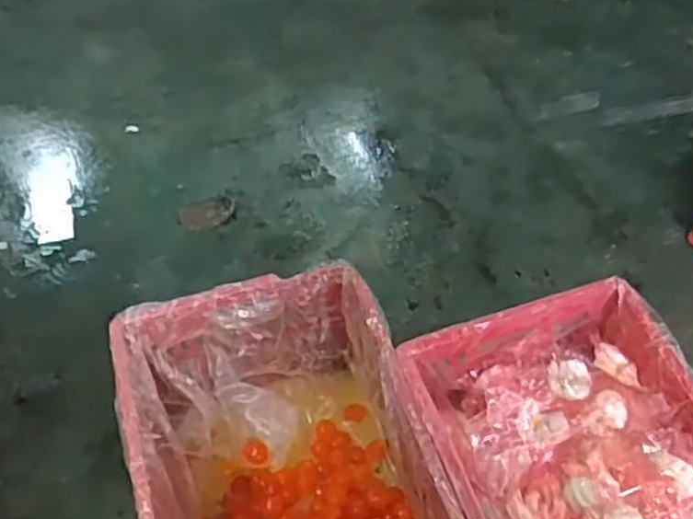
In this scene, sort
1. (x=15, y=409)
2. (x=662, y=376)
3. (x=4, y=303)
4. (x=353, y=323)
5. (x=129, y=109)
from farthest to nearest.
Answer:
(x=129, y=109), (x=4, y=303), (x=15, y=409), (x=353, y=323), (x=662, y=376)

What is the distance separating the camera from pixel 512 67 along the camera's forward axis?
4.555 ft

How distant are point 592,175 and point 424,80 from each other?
39.6 centimetres

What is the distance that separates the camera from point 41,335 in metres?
1.10

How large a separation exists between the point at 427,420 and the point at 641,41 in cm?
115.8

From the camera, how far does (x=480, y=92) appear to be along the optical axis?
54.73 inches

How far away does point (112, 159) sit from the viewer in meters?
1.32

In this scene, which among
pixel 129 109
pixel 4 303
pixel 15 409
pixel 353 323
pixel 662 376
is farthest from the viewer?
pixel 129 109

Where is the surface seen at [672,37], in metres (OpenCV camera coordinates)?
(0.681, -0.461, 1.461)

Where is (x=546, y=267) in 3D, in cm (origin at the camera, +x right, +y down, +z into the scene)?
(31.8, 1.3, 110.0)

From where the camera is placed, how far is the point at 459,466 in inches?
27.33

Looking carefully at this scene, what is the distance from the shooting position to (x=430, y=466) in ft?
2.30

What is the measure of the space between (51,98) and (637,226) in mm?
1151

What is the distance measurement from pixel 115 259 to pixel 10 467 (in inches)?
13.99

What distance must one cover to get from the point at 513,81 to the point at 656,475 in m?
0.90

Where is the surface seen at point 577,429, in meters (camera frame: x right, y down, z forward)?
(0.267, 0.196, 0.780)

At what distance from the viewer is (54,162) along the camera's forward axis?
1.32 metres

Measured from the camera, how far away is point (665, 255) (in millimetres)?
1089

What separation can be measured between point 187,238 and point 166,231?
0.127 ft

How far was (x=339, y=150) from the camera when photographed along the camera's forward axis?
131.1cm

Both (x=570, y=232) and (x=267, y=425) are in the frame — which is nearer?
(x=267, y=425)

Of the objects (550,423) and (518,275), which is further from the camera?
(518,275)

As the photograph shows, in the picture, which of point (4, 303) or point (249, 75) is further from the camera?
point (249, 75)
